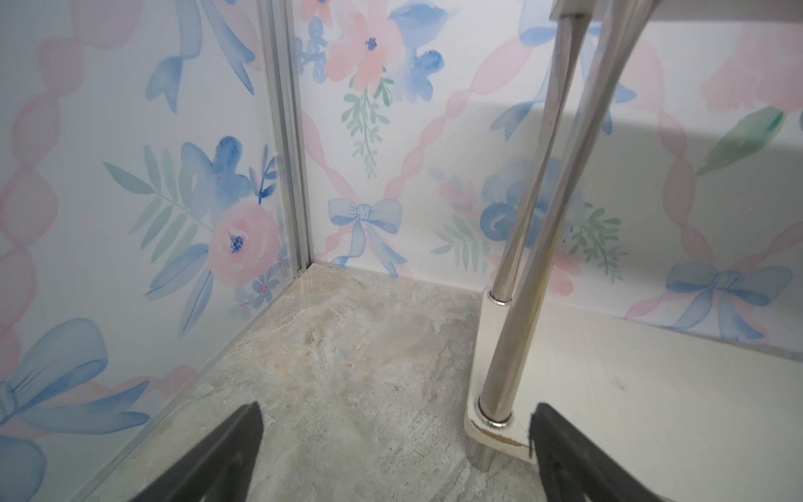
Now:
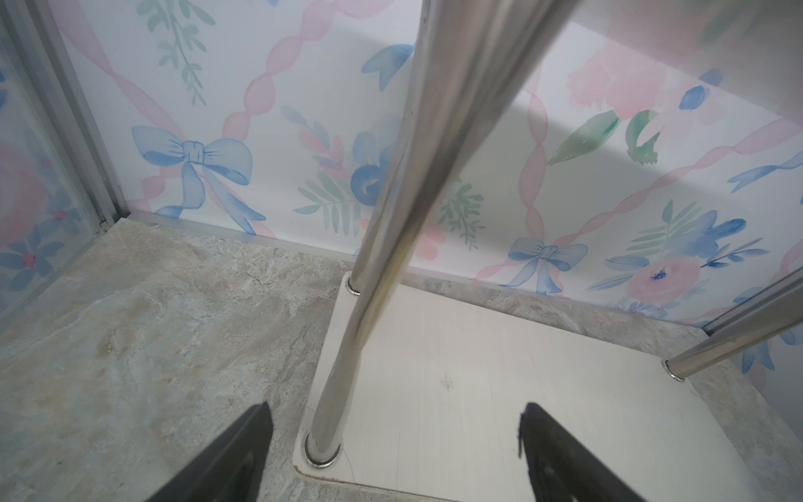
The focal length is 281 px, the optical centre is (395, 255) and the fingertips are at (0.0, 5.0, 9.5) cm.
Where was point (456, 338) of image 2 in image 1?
[621, 347]
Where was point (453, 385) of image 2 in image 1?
[627, 387]
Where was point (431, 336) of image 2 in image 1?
[590, 343]
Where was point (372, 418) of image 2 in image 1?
[540, 397]
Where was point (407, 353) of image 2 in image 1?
[564, 352]
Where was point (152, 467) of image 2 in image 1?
[344, 424]
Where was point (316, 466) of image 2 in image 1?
[491, 424]
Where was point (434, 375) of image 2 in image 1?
[602, 376]
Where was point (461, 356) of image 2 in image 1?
[633, 364]
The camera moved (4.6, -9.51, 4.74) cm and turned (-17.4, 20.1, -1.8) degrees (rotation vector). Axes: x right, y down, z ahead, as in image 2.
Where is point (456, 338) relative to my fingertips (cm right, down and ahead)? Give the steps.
Match in image 1: (621, 347)
Lens distortion: small
Without the rotation = (621, 347) rotated by (17.4, -20.1, 1.8) degrees = (483, 254)
Parallax in y = 254 - 338 = -84 px
Pixels from centre = 254 - 255 = -1 px
Depth = (focal length * move down - pixels from centre * move ahead) / parallax = (281 * (-9.51) - (-1) * 4.74) / (-84) = (-2672.31 - (-4.74)) / (-84) = -2667.57 / (-84) = 31.8 cm
Right of the camera ~ 6.9 cm
Down from the camera ~ 8.7 cm
Offset = (right, down, depth) - fingertips = (6.9, 8.7, 31.8) - (0.0, 5.0, 9.5) = (6.9, 3.7, 22.3) cm
Between the fingers? no
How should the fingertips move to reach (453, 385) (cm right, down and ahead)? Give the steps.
Match in image 1: (627, 387)
Lens distortion: small
Without the rotation = (627, 387) rotated by (17.4, -20.1, 1.8) degrees = (481, 283)
Parallax in y = 283 - 385 = -102 px
Pixels from centre = 283 - 255 = 28 px
Depth = (focal length * move down - pixels from centre * move ahead) / parallax = (281 * (-9.51) - 28 * 4.74) / (-102) = (-2672.31 - 132.72) / (-102) = -2805.03 / (-102) = 27.5 cm
Right of the camera ~ 5.6 cm
Down from the camera ~ 11.9 cm
Offset = (right, down, depth) - fingertips = (5.6, 11.9, 27.5) - (0.0, 5.0, 9.5) = (5.6, 6.9, 18.0) cm
Between the fingers? no
